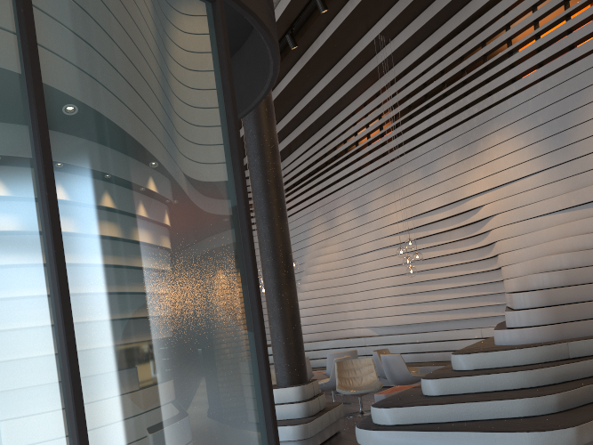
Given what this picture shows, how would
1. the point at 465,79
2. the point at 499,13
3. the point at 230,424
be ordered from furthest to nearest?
the point at 465,79 > the point at 499,13 > the point at 230,424

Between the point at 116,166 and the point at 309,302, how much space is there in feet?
49.0

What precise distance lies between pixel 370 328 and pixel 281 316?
263 inches

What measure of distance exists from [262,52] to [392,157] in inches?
418

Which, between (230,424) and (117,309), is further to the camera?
(230,424)

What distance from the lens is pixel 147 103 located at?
1962 mm

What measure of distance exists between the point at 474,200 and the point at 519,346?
13.3ft

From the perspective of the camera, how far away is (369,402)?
1204 centimetres

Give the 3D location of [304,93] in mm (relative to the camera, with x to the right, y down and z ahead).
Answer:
(156, -2483, 15766)

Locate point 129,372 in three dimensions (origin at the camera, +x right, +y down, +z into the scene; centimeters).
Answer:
(-38, 34, 177)

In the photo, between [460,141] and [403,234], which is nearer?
[460,141]

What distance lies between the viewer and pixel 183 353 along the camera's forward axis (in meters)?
1.90

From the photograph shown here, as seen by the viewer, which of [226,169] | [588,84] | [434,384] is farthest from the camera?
[588,84]

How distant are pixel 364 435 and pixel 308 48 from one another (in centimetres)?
824

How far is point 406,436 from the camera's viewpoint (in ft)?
22.1

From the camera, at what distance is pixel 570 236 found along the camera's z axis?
905 centimetres

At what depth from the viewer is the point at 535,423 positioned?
20.6 ft

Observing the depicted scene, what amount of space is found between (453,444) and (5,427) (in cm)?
540

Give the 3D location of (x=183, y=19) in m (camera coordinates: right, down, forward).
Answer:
(-0.30, -0.53, 2.13)

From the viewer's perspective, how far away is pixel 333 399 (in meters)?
12.2

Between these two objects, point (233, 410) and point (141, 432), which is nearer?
point (141, 432)

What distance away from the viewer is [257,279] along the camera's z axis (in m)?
2.17

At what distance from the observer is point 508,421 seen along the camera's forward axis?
652 cm
